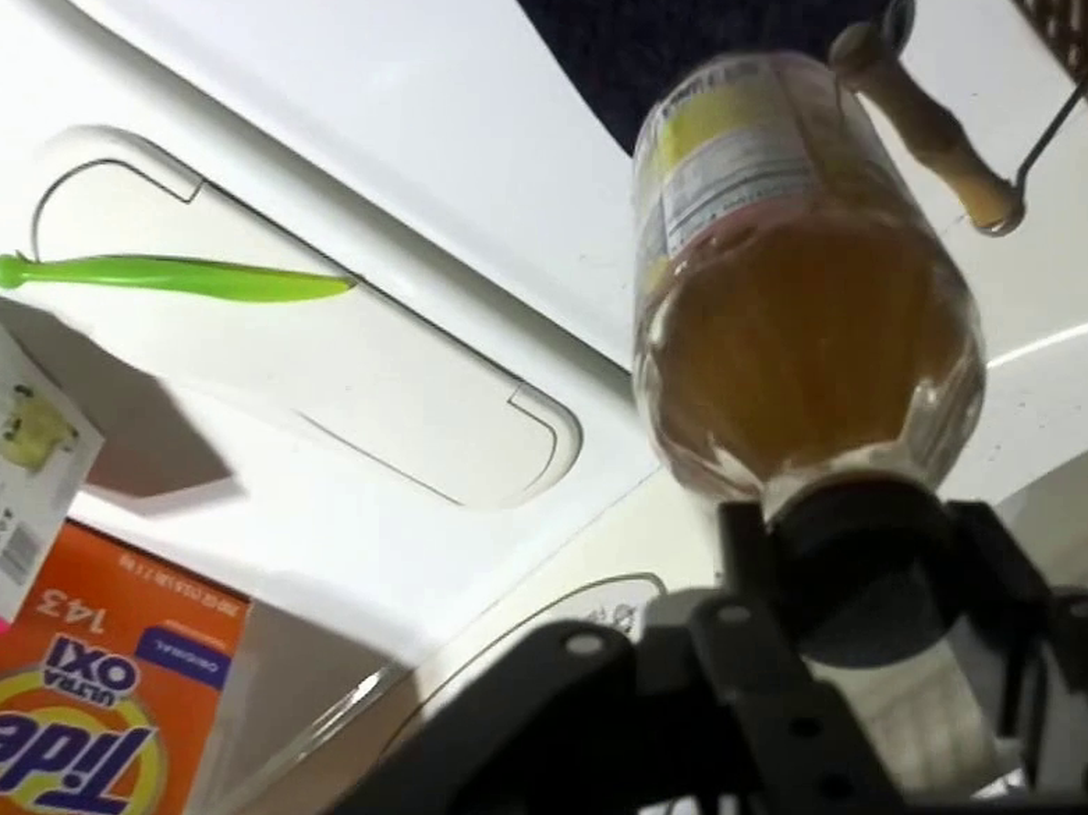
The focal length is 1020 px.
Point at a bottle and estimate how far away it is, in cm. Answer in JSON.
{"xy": [805, 335], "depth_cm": 18.2}
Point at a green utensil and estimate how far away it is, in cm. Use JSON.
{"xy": [181, 277], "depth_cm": 55.3}
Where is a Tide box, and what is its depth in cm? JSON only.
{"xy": [43, 744], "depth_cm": 58.4}
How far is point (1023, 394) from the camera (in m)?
0.562
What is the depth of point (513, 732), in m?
0.102
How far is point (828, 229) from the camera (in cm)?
18.8
